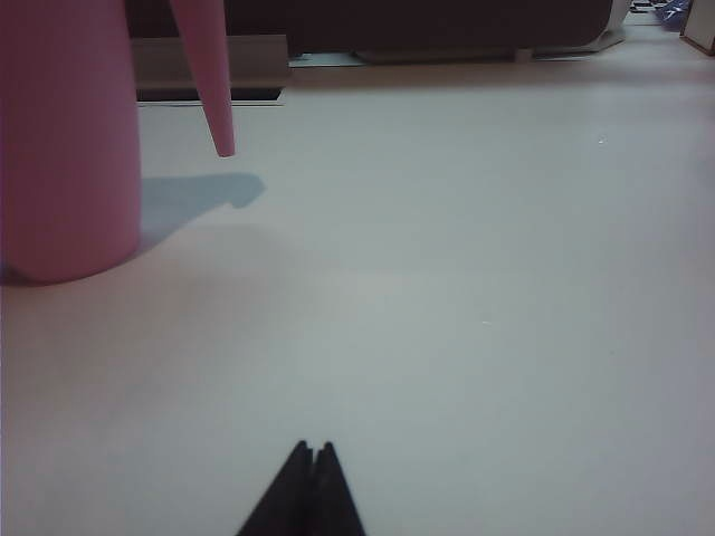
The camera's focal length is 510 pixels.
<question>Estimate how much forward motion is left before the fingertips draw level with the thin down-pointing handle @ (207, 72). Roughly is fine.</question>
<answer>Counting only the direction the gripper points, the thin down-pointing handle @ (207, 72) is ahead of the jaw tips by 26 cm.</answer>
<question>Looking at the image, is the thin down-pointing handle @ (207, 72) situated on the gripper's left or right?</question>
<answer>The lateral correction needed for the thin down-pointing handle @ (207, 72) is to the left.</answer>
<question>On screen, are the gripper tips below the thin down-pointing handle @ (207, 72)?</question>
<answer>Yes.</answer>
